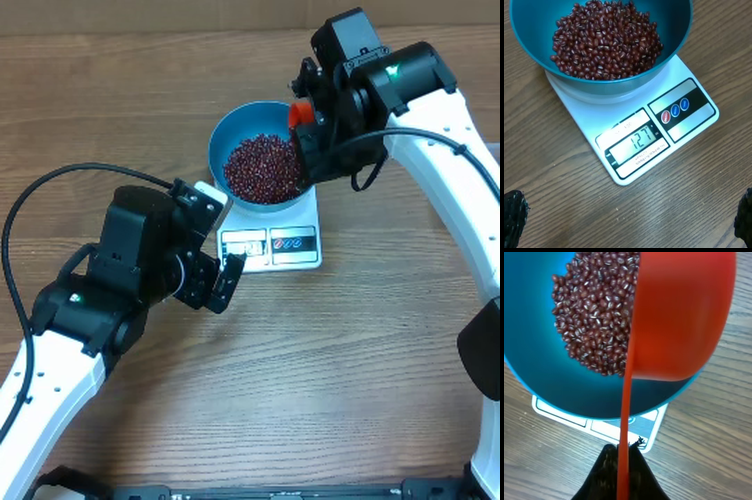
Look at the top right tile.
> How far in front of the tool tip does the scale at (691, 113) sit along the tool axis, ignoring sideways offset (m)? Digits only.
0.177
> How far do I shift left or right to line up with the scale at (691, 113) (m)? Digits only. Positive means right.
+0.066
